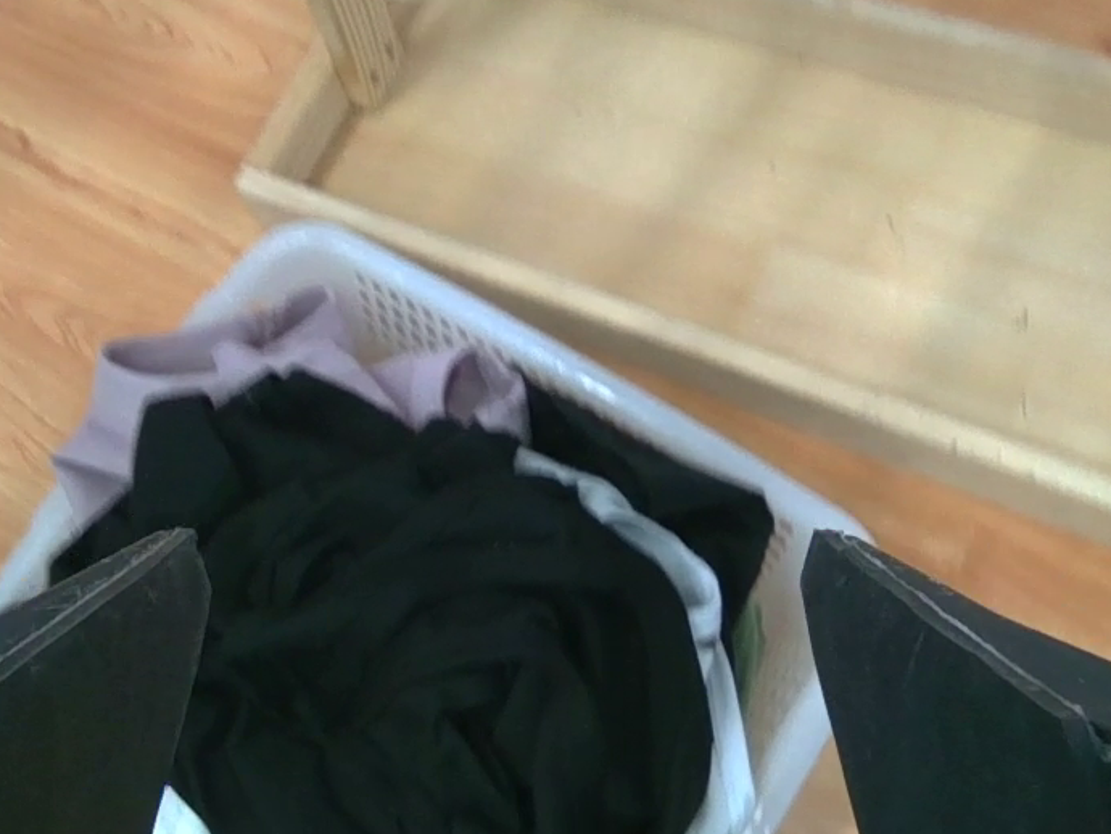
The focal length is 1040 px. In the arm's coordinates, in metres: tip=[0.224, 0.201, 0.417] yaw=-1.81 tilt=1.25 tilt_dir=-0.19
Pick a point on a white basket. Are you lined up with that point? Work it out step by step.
White basket: at (409, 313)
Where the gripper would land if lowered vertically: (601, 715)
Error right in the picture ≈ -0.094 m
Error up in the picture ≈ 0.205 m
Picture right, in the arm's axes = (cos(yaw), sin(yaw)) = (cos(-1.81), sin(-1.81)) = (-0.237, -0.972)
Picture up, in the arm's axes = (-sin(yaw), cos(yaw)) = (0.972, -0.237)
Move = error right × picture right + error up × picture up = -0.094 × (-0.237, -0.972) + 0.205 × (0.972, -0.237) = (0.222, 0.043) m
Target = tip + move = (0.224, 0.201) + (0.222, 0.043) = (0.446, 0.244) m
Length of the move = √(0.222² + 0.043²) = 0.226 m
Lined up (within 0.02 m)? 0.226 ≥ 0.02, so no
